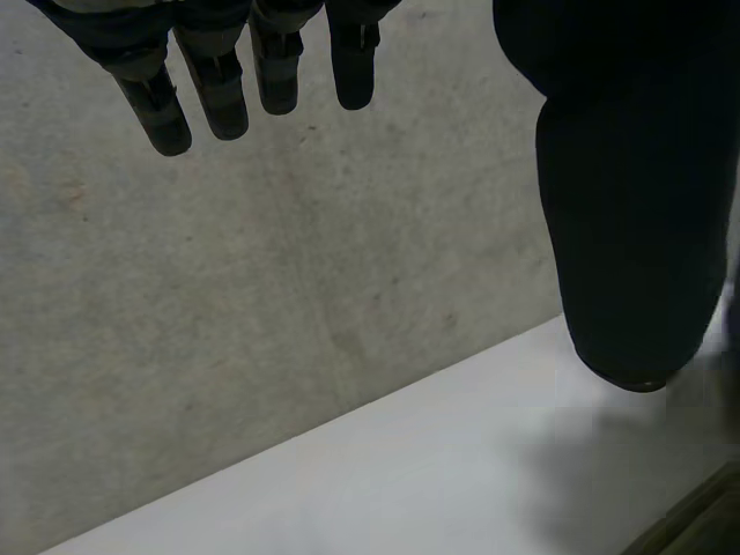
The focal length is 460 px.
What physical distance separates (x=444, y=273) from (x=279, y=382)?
1.038 ft

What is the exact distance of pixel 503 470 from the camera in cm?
50.5

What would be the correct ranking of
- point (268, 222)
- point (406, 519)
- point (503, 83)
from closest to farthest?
point (406, 519) < point (268, 222) < point (503, 83)

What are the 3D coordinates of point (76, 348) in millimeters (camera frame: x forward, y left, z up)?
(560, 366, -84)

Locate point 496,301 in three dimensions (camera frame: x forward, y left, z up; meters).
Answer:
(0.796, -0.220, -0.035)

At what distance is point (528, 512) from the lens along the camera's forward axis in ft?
1.460

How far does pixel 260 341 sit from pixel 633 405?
0.497 m

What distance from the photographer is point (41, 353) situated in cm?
54.6

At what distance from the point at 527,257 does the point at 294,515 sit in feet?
1.882

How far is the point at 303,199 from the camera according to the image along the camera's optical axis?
0.664 metres

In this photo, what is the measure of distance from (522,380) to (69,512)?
2.043 ft

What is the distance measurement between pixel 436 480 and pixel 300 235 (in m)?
0.374

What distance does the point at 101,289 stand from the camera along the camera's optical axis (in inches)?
22.39

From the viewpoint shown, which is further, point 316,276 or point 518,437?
point 316,276

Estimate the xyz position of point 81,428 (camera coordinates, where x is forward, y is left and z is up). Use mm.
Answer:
(564, 363, -185)

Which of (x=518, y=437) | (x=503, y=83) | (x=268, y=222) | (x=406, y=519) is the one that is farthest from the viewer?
(x=503, y=83)

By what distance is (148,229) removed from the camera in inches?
23.12

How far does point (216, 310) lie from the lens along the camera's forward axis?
2.041 ft

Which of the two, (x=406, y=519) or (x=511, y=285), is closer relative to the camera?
(x=406, y=519)

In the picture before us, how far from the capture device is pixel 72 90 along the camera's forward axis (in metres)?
0.551

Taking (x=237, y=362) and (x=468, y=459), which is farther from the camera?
(x=237, y=362)

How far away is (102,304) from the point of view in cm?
57.0

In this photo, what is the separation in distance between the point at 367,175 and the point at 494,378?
0.366m
